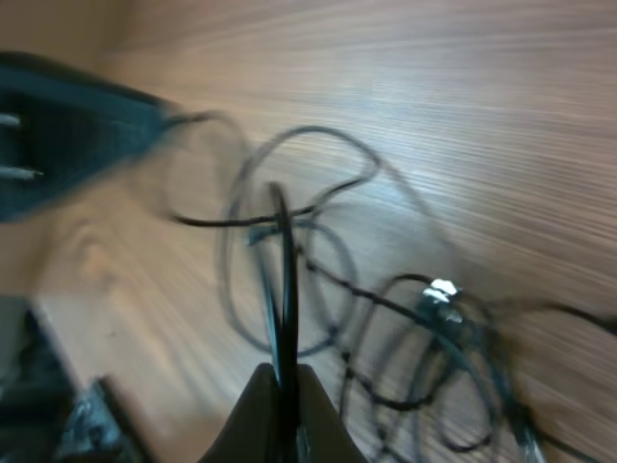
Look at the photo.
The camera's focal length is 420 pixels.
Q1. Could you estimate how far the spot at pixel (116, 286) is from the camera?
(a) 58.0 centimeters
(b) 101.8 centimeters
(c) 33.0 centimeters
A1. (a)

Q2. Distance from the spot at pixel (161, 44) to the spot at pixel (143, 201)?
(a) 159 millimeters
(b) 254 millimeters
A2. (b)

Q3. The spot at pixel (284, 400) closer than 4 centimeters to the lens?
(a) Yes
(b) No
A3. (b)

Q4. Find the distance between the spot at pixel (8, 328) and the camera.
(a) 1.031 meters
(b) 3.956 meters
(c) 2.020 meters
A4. (c)

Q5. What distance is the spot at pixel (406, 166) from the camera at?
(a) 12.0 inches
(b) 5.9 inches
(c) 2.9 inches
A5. (a)

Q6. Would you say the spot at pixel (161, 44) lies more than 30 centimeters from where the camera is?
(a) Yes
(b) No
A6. (a)

